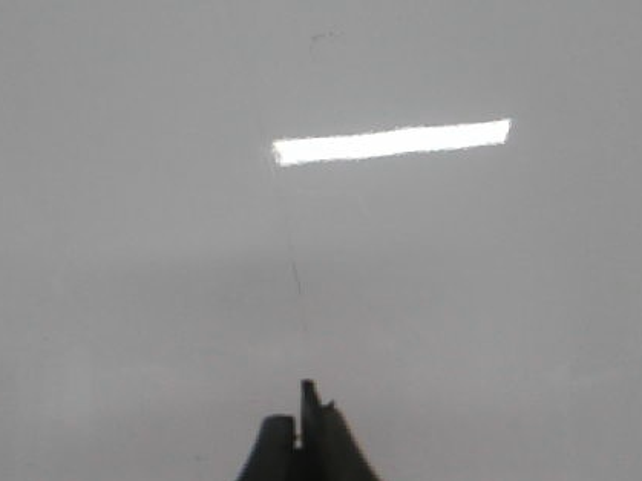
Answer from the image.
How far away does the point at (543, 271) sit from the point where this was shot (centimetres)? No need to be exact. Return JSON. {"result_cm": 30}
Tell me if the whiteboard seen at (39, 373) is nearer to the camera than 20 centimeters. Return JSON. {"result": false}
How far away from the viewer does the point at (153, 91) sit (centimetres)? No need to be exact. Return JSON. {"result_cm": 30}
I'm wondering how far the whiteboard seen at (39, 373) is from the point at (153, 91). Give it in centimetres. No need to be exact. Return JSON. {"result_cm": 13}
From the point at (481, 224), how far is the point at (543, 271) (centimetres)? No need to be exact. Return JSON. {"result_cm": 3}
